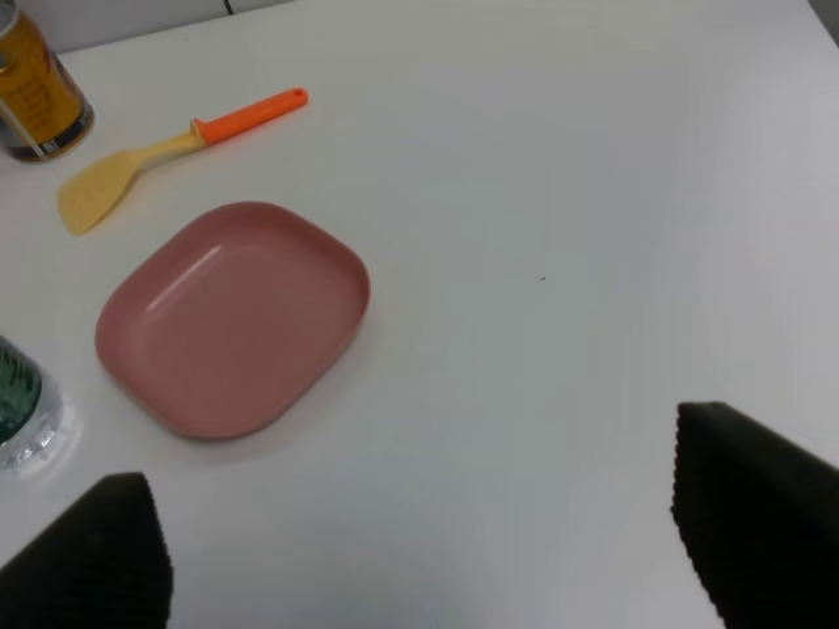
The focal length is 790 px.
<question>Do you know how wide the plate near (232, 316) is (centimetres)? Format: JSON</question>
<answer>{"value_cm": 14.7}</answer>
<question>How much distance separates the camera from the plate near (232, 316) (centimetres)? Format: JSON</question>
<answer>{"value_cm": 46.9}</answer>
